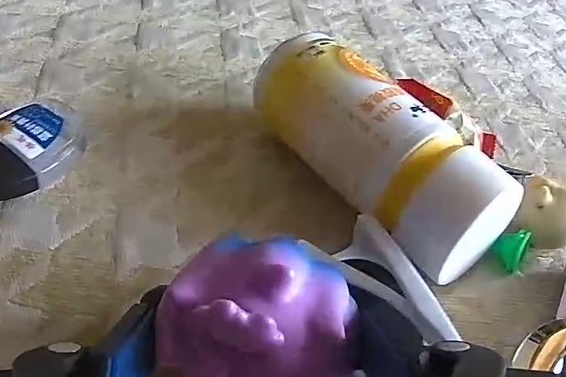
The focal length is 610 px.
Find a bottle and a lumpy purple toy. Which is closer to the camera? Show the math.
Bottle: pixel (389, 156), depth ≈ 20.2 cm
Lumpy purple toy: pixel (253, 321), depth ≈ 12.3 cm
Comparison: 12.3 < 20.2
Closer to the camera: lumpy purple toy
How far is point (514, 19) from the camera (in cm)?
39.5
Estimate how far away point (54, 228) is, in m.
0.207
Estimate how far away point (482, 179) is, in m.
0.189
